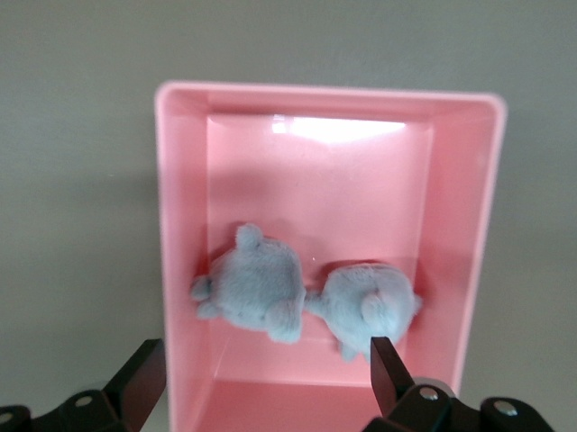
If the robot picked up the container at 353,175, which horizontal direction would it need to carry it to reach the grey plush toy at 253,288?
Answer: left
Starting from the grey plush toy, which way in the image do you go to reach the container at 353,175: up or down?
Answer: up
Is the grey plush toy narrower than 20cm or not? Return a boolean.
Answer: true
